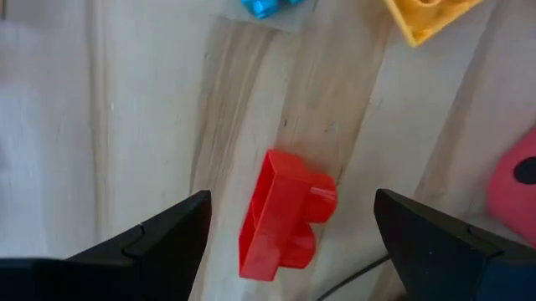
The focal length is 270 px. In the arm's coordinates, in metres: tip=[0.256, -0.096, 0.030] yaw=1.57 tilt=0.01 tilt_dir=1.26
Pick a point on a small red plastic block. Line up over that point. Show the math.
Small red plastic block: pixel (295, 193)
Spot straight below the gripper: (292, 183)
Error right in the picture ~ 0.001 m
Error up in the picture ~ -0.005 m
Picture right, in the arm's axes = (cos(yaw), sin(yaw)) = (cos(1.57), sin(1.57)) = (0.001, 1.000)
Picture up, in the arm's axes = (-sin(yaw), cos(yaw)) = (-1.000, 0.001)
Move = error right * picture right + error up * picture up = 0.001 * (0.001, 1.000) + (-0.005) * (-1.000, 0.001) = (0.005, 0.001) m
Goal = tip + move = (0.256, -0.096) + (0.005, 0.001) = (0.261, -0.095) m
Length of the move = sqrt(0.005**2 + 0.001**2) = 0.005 m
Lined up already (within 0.02 m)? 0.005 < 0.02, so yes
